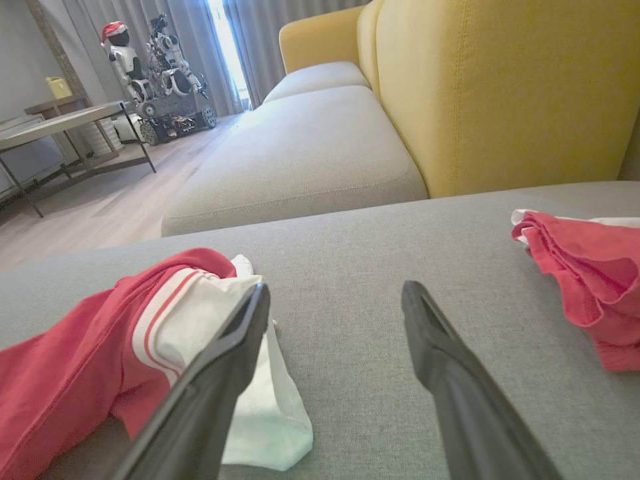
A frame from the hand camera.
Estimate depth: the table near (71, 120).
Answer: roughly 1.91 m
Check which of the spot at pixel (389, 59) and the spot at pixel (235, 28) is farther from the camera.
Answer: the spot at pixel (235, 28)
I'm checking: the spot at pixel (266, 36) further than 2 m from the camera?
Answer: yes
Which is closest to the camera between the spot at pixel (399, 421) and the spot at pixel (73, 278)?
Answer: the spot at pixel (399, 421)
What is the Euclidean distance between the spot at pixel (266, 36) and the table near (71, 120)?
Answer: roughly 2.18 m
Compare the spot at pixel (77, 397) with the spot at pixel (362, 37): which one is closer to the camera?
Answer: the spot at pixel (77, 397)
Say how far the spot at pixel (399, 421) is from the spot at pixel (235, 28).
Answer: roughly 3.94 m
